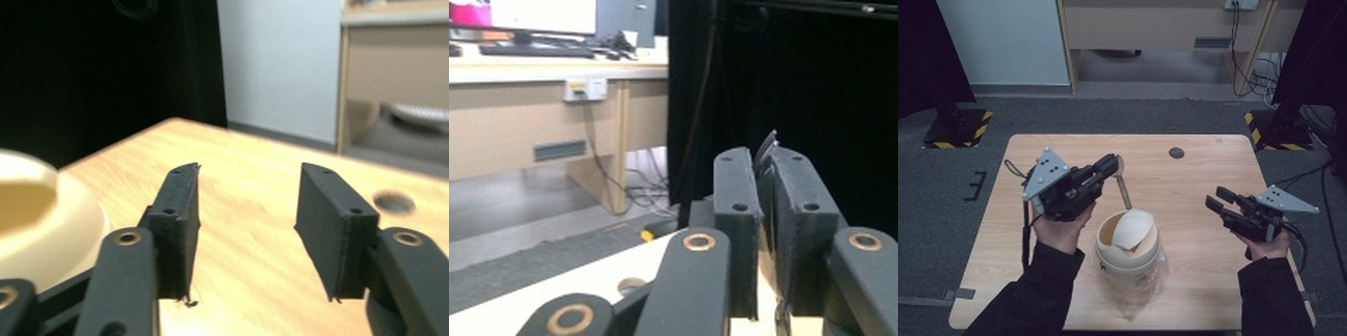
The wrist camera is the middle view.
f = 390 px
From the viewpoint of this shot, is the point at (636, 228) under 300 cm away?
Yes
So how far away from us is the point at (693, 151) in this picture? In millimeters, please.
1603 mm from the camera.
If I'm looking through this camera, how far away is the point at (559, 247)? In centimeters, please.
I'd say 162.1 cm.
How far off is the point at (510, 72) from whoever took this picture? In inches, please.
I'd say 55.4 in.
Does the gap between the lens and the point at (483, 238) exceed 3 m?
No
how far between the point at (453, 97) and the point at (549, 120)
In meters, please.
About 0.325 m, straight-line.
